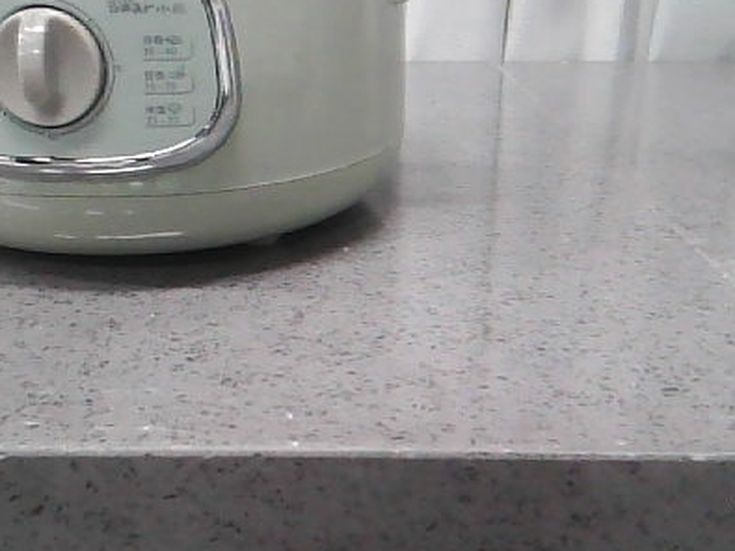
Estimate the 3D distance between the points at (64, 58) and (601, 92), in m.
0.663
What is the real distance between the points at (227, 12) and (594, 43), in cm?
61.5
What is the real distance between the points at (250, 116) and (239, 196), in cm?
3.0
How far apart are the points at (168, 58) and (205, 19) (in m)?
0.018
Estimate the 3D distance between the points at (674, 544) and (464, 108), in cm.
63.9
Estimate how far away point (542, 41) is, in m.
0.827
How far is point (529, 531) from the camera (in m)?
0.260
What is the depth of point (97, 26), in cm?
30.4
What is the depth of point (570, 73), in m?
0.844
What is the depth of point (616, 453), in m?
0.251
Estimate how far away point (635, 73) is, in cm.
85.7
